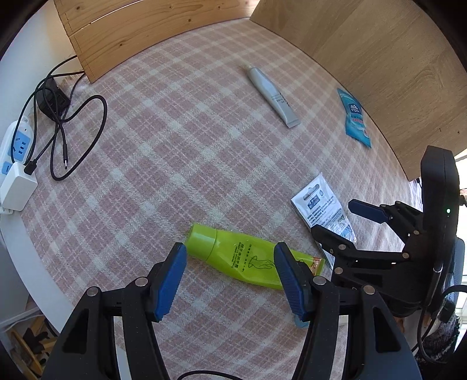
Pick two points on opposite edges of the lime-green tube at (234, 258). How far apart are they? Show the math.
Physical size ≈ 3.5 cm
Endpoints: (230, 276), (242, 233)
Size in pixels = sqrt((242 - 230)^2 + (276 - 233)^2) = 45 px
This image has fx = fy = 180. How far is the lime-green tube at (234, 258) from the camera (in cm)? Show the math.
Depth = focal length * physical size / size in pixels = 180 * 3.5 / 45 = 14.0 cm
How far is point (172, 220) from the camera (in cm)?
14.3
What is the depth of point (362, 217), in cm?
19.0
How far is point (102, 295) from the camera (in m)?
0.062
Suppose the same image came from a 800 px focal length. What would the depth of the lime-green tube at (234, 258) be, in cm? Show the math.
Depth = focal length * physical size / size in pixels = 800 * 3.5 / 45 = 62.2 cm
